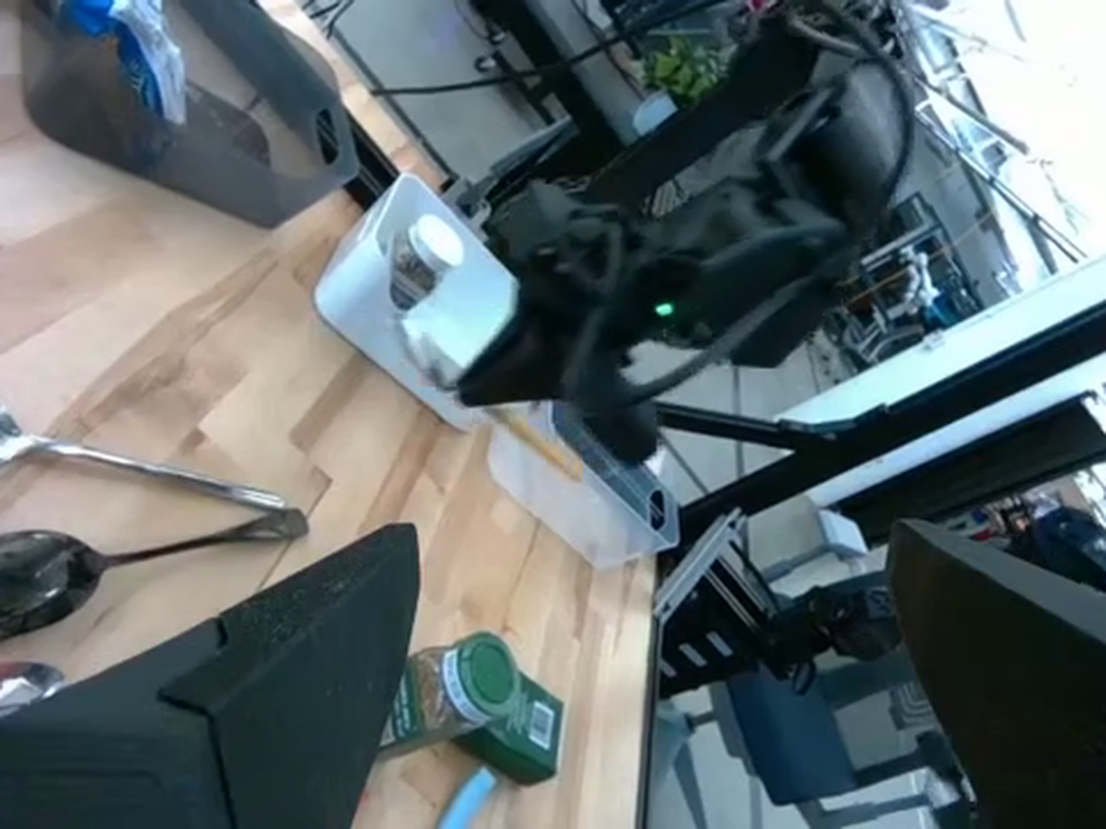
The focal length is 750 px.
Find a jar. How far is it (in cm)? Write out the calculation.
Location: (461, 678)
Opposite edges: (427, 650), (456, 735)
Size in the image = √((456 - 427)² + (735 - 650)²) = 90 px
Real size ≈ 4.6 cm
Distance = focal length · real size / size in the image = 750 · 4.6 / 90 = 38.3 cm
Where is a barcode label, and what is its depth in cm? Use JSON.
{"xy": [540, 728], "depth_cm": 51.5}
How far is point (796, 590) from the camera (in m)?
1.992
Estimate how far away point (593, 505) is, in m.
0.679
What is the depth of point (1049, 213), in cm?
435.8
